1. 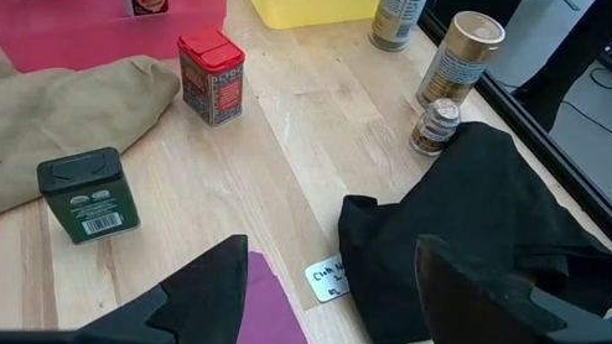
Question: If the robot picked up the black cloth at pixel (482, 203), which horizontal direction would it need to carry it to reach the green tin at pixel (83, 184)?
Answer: Left

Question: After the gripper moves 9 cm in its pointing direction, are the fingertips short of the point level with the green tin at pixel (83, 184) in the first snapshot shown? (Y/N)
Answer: Y

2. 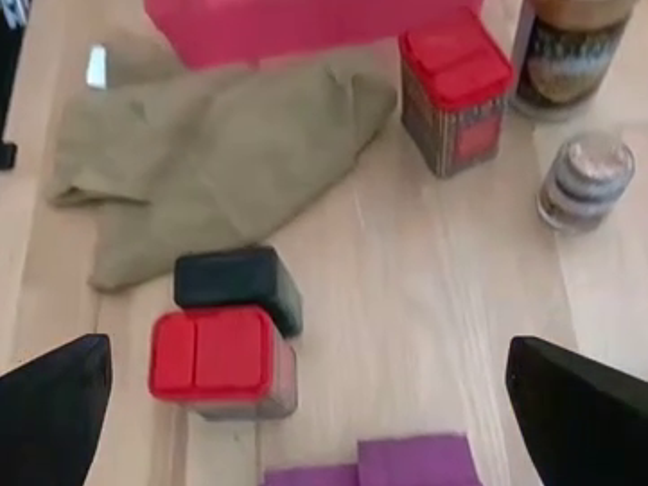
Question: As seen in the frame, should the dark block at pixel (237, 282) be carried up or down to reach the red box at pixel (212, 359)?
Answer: Down

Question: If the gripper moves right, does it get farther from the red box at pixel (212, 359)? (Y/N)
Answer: Y

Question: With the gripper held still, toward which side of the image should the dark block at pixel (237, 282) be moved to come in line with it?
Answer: Right

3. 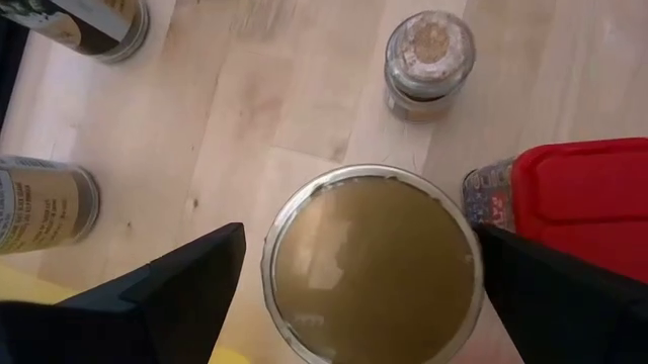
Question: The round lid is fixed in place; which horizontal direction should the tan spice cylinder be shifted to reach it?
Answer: Right

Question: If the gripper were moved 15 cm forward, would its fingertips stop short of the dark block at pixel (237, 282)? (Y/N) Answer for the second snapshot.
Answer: Y

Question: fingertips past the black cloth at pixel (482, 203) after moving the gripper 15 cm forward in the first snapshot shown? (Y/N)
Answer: N

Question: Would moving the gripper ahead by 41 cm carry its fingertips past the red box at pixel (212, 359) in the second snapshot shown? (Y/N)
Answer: Y

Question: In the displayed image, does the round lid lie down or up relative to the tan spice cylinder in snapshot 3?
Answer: Down

